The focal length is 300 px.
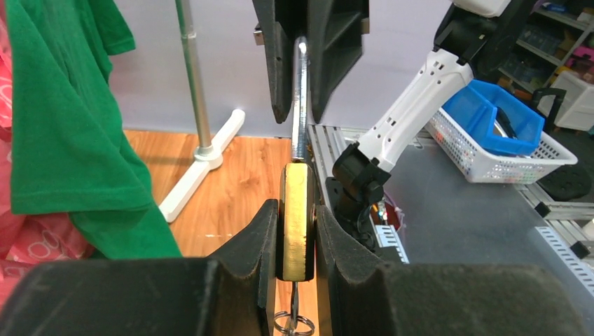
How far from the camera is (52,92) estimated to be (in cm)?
21.2

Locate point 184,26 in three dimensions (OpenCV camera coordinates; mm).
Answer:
(-181, -223, 461)

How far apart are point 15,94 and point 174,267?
0.249 m

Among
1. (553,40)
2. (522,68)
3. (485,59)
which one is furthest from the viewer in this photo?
(522,68)

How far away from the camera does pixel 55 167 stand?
241 millimetres

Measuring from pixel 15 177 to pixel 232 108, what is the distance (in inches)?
21.94

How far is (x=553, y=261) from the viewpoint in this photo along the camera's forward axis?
1.921 feet

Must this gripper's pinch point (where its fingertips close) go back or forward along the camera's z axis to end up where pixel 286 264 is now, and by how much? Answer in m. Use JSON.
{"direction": "back", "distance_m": 0.039}

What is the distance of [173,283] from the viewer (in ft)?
0.120

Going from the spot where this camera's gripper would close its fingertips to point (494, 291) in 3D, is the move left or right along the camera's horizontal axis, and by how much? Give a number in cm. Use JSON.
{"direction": "right", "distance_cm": 2.1}

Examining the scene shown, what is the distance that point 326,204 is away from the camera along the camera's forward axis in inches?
23.88

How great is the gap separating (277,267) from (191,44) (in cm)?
46.8

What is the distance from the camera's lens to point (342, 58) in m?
0.186

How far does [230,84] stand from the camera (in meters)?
0.716

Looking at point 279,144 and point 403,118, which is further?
point 279,144

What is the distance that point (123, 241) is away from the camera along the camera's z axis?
39.5 centimetres

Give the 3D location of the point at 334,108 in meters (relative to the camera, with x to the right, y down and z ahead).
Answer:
(0.085, -0.166, 0.797)

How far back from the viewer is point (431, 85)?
0.433 meters

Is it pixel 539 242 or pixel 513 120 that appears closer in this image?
pixel 539 242

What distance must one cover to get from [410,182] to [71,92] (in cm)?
64.2

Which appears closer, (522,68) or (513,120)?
(513,120)

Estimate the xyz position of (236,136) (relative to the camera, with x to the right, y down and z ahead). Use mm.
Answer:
(-158, -84, 727)

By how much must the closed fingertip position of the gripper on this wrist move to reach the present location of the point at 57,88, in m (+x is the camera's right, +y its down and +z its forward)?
(-0.174, -0.077, 0.064)

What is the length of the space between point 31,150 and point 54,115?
34 millimetres

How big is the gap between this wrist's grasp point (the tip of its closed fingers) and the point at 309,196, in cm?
3.2

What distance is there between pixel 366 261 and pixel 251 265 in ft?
0.097

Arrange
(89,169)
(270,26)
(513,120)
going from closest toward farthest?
(270,26)
(89,169)
(513,120)
